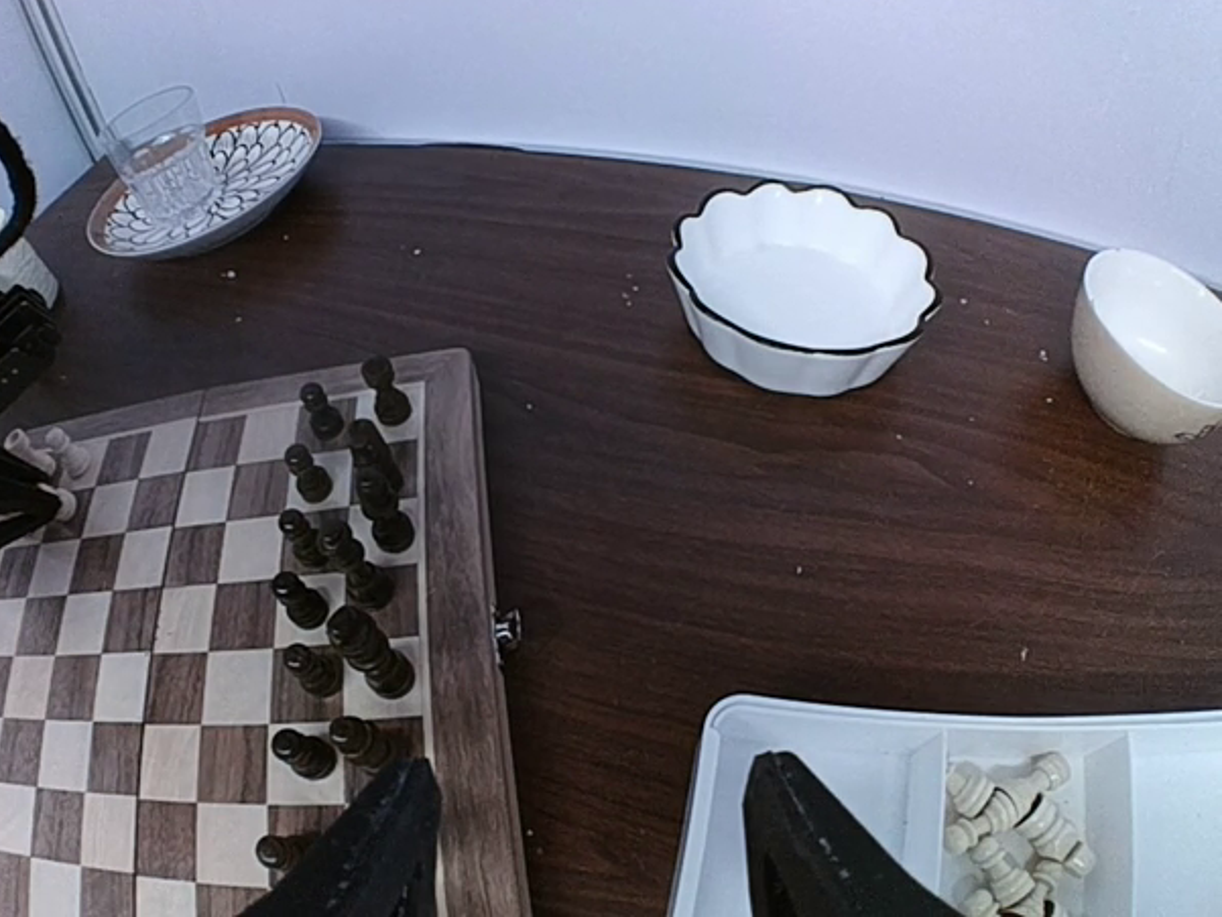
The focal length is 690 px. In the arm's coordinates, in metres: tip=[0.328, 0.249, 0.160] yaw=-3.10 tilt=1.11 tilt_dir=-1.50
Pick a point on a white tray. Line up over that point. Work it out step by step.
White tray: at (836, 714)
Going straight down, the gripper lands at: (628, 859)
Offset right in the image ≈ 0.070 m
Offset up in the image ≈ 0.037 m
Image right, in the arm's axes = (cos(yaw), sin(yaw)) = (cos(-3.10), sin(-3.10)) = (-0.999, -0.042)
Image up, in the arm's axes = (-sin(yaw), cos(yaw)) = (0.042, -0.999)
Move = offset right · image right + offset up · image up = 0.070 · (-0.999, -0.042) + 0.037 · (0.042, -0.999) = (-0.068, -0.040) m
Target = tip + move = (0.328, 0.249) + (-0.068, -0.040) = (0.260, 0.209) m
Length of the move = √((-0.068)² + (-0.040)²) = 0.079 m
Lined up before the move (within 0.02 m)? 0.079 ≥ 0.02, so no
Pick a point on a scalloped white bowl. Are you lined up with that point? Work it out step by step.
Scalloped white bowl: at (802, 287)
Going straight down, the gripper lands at: (628, 859)
Offset right in the image ≈ 0.112 m
Offset up in the image ≈ 0.278 m
Image right, in the arm's axes = (cos(yaw), sin(yaw)) = (cos(-3.10), sin(-3.10)) = (-0.999, -0.042)
Image up, in the arm's axes = (-sin(yaw), cos(yaw)) = (0.042, -0.999)
Move = offset right · image right + offset up · image up = 0.112 · (-0.999, -0.042) + 0.278 · (0.042, -0.999) = (-0.100, -0.282) m
Target = tip + move = (0.328, 0.249) + (-0.100, -0.282) = (0.228, -0.033) m
Length of the move = √((-0.100)² + (-0.282)²) = 0.299 m
Lined up (within 0.02 m)? 0.299 ≥ 0.02, so no
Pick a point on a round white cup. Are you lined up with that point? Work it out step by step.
Round white cup: at (1151, 344)
Going straight down, the gripper lands at: (628, 859)
Offset right in the image ≈ 0.324 m
Offset up in the image ≈ 0.213 m
Image right, in the arm's axes = (cos(yaw), sin(yaw)) = (cos(-3.10), sin(-3.10)) = (-0.999, -0.042)
Image up, in the arm's axes = (-sin(yaw), cos(yaw)) = (0.042, -0.999)
Move = offset right · image right + offset up · image up = 0.324 · (-0.999, -0.042) + 0.213 · (0.042, -0.999) = (-0.315, -0.226) m
Target = tip + move = (0.328, 0.249) + (-0.315, -0.226) = (0.013, 0.023) m
Length of the move = √((-0.315)² + (-0.226)²) = 0.388 m
Lined up (within 0.02 m)? 0.388 ≥ 0.02, so no
